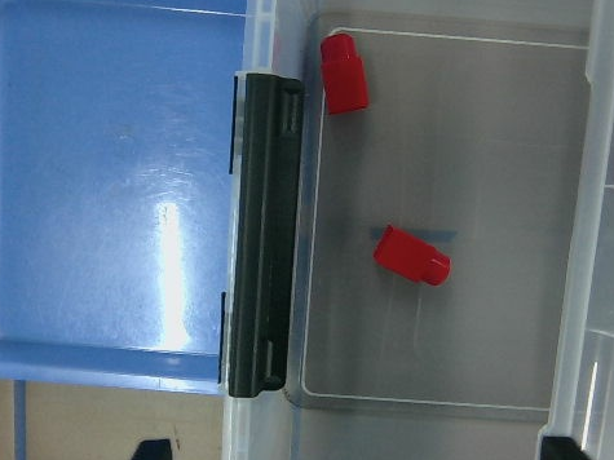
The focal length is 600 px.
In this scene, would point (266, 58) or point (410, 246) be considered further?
point (410, 246)

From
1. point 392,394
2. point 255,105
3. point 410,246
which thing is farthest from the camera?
point 392,394

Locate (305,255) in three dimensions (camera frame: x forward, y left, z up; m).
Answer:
(0.496, 0.001, -0.021)

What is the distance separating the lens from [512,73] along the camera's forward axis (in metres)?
0.475

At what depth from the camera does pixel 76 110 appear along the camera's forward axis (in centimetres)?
48.6

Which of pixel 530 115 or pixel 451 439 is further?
pixel 451 439

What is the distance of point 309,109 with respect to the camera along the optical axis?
1.571 ft

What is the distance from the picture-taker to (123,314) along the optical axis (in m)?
0.507

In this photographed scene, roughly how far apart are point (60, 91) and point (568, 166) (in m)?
0.416

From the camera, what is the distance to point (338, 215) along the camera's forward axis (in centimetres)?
49.2

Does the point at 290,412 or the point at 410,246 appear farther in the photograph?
the point at 290,412

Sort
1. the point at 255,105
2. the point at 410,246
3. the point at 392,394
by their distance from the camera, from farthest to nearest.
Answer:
the point at 392,394 → the point at 410,246 → the point at 255,105

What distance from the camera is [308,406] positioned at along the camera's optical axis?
514 mm

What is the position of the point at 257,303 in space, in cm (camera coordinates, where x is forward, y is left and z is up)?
(32.5, 2.7, -4.0)

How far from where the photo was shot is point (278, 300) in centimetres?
33.1

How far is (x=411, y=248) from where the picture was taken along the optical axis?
1.529ft

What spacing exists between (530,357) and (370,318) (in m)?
0.141

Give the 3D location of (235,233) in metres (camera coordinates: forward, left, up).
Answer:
(0.328, 0.039, -0.002)

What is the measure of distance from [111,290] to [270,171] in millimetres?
248

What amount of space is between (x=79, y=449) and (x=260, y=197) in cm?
33.8

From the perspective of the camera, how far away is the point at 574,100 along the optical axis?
18.79 inches

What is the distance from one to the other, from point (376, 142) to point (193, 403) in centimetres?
27.0

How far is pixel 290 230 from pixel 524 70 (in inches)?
10.50
